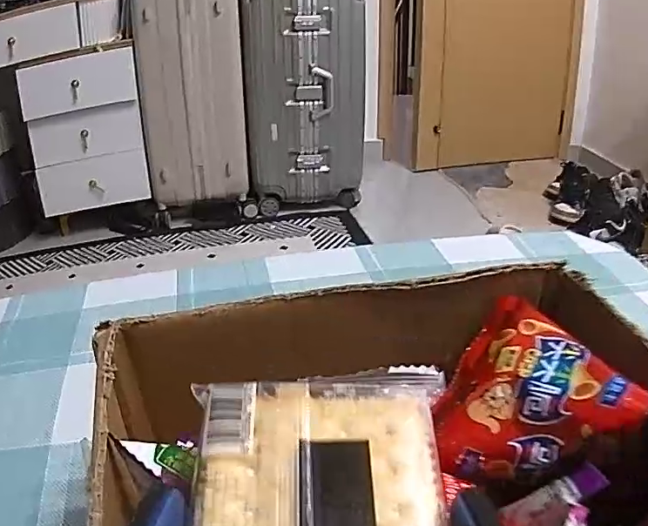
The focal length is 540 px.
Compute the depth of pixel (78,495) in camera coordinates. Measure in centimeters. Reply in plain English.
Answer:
The camera sees pixel (78,495) at a depth of 30.3 centimeters.
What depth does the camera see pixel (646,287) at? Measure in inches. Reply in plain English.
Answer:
Pixel (646,287) is at a depth of 21.6 inches.
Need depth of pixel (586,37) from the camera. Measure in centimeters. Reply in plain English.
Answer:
Measured from the camera, pixel (586,37) is 261.7 centimeters away.
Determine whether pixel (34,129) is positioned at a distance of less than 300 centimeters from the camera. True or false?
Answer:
True
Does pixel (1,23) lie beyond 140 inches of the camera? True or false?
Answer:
False
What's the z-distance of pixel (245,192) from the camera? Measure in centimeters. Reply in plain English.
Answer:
The depth of pixel (245,192) is 217.2 centimeters.
